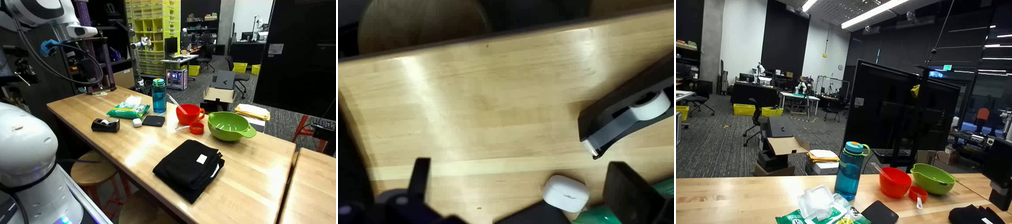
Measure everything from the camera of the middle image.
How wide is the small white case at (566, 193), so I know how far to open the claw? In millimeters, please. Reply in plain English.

A gripper closing on the small white case at (566, 193) needs an opening of about 66 mm.

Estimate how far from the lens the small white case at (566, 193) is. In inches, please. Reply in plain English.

The small white case at (566, 193) appears at a camera distance of 18.5 in.

